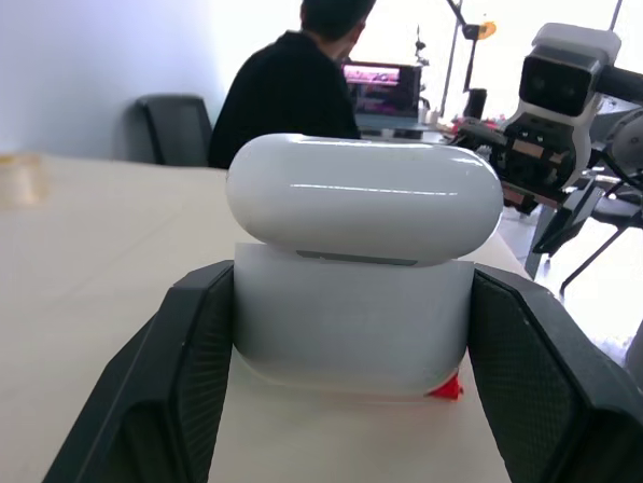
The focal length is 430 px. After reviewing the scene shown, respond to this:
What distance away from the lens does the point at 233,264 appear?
0.094 metres

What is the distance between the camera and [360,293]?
8.4 cm

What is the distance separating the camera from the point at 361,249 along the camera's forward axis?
81mm

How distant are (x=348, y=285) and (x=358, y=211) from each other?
0.050 ft

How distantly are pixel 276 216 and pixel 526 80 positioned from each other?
0.244 metres

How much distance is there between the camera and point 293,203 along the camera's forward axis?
0.079m

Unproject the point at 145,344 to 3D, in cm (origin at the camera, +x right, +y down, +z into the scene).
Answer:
(-2.7, 1.6, 6.5)

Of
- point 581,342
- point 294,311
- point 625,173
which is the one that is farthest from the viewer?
point 625,173

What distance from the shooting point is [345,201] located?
7.9 cm

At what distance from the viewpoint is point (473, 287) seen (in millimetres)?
91

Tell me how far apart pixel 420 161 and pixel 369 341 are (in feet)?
0.120

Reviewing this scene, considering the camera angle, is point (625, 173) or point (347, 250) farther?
point (625, 173)

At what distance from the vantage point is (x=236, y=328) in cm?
9.0

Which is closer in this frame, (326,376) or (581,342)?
(581,342)

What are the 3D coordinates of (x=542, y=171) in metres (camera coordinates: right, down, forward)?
(0.143, -0.045, 0.275)

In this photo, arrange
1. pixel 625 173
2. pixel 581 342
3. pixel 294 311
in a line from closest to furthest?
pixel 581 342, pixel 294 311, pixel 625 173

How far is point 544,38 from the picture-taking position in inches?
9.79

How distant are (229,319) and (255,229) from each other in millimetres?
21

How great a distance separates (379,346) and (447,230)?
0.027 m

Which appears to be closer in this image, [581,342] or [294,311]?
[581,342]

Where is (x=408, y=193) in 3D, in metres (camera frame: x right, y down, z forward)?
(0.016, -0.009, 0.078)

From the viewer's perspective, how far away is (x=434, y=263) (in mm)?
84
